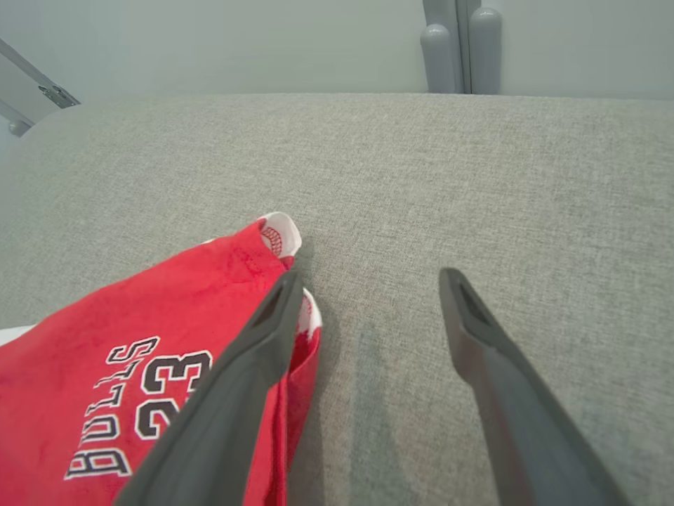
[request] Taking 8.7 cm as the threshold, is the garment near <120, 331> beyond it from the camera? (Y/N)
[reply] Y
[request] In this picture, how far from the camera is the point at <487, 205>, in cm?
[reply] 14.8 cm
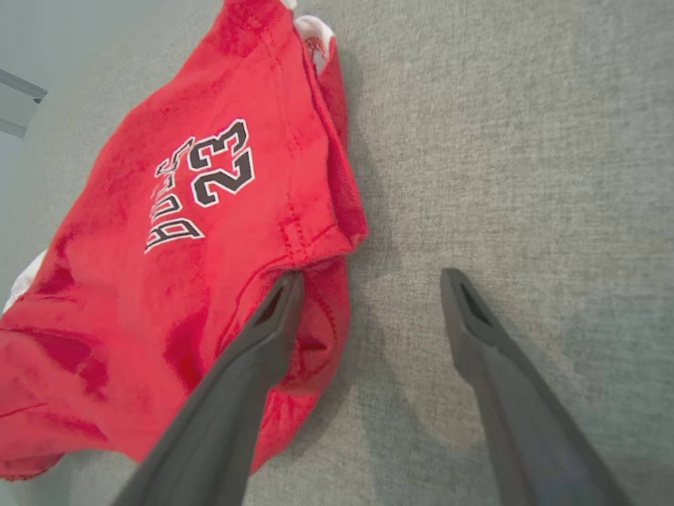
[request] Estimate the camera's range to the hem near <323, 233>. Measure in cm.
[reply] 9.9 cm
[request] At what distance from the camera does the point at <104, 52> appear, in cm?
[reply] 30.9 cm
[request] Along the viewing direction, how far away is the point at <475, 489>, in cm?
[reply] 8.9 cm
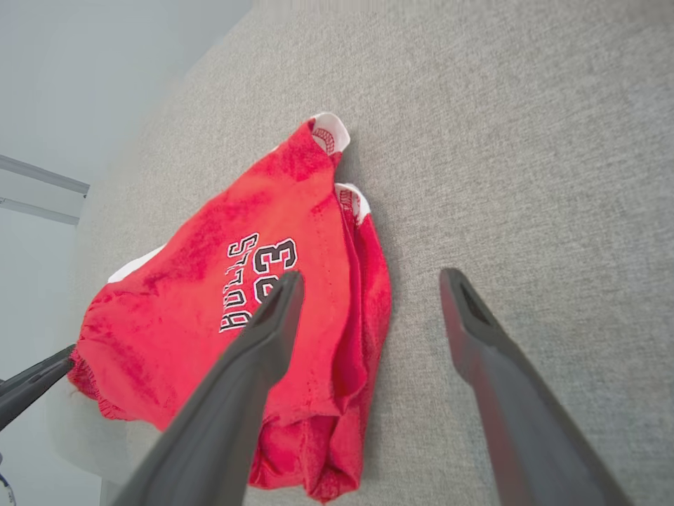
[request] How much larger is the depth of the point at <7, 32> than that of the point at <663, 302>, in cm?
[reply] 52.3 cm
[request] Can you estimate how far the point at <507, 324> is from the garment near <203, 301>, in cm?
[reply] 18.1 cm
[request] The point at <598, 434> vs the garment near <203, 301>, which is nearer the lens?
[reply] the point at <598, 434>
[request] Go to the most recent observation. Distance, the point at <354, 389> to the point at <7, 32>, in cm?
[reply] 89.3 cm
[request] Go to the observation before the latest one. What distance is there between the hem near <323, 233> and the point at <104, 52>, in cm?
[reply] 33.9 cm
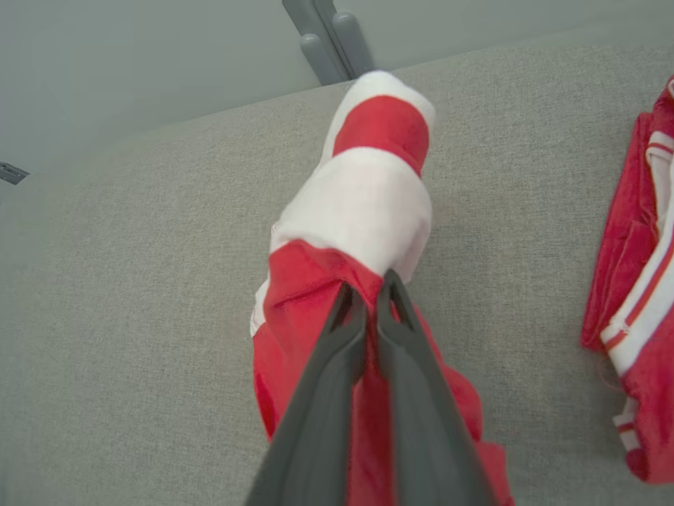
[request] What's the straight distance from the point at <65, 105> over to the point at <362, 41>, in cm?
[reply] 61.8 cm
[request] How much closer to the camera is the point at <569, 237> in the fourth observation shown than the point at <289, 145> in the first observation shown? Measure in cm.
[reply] 3.4 cm
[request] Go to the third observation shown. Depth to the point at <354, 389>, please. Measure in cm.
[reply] 15.1 cm
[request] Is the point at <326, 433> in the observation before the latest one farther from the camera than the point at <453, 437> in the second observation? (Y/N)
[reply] Y
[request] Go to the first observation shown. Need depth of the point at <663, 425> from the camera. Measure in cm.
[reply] 9.4 cm
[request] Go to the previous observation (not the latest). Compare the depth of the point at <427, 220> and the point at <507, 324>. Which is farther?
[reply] the point at <427, 220>
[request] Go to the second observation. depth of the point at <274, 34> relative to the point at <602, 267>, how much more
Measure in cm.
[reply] 5.6 cm
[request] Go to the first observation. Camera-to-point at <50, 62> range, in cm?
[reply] 77.8 cm
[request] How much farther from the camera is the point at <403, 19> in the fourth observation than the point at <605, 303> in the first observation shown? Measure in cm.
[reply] 40.0 cm
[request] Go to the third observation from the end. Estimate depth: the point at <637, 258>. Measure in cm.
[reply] 7.9 cm
